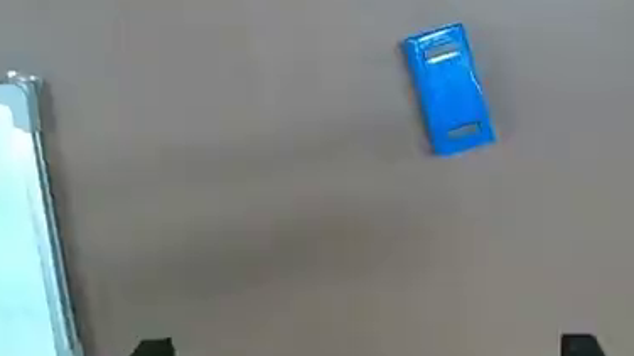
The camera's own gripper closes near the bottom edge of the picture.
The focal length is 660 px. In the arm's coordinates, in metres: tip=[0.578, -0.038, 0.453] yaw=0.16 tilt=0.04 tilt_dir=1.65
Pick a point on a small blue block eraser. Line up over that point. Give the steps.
Small blue block eraser: pixel (439, 53)
Where the gripper would land: (401, 133)
Offset right in the picture ≈ 0.034 m
Offset up in the picture ≈ 0.073 m
Picture right, in the arm's axes = (cos(yaw), sin(yaw)) = (cos(0.16), sin(0.16)) = (0.987, 0.159)
Picture up, in the arm's axes = (-sin(yaw), cos(yaw)) = (-0.159, 0.987)
Move = offset right * picture right + offset up * picture up = 0.034 * (0.987, 0.159) + 0.073 * (-0.159, 0.987) = (0.022, 0.077) m
Target = tip + move = (0.578, -0.038) + (0.022, 0.077) = (0.600, 0.039) m
Length of the move = sqrt(0.022^2 + 0.077^2) = 0.080 m
Lined up before moving (within 0.02 m)? 0.080 >= 0.02, so no
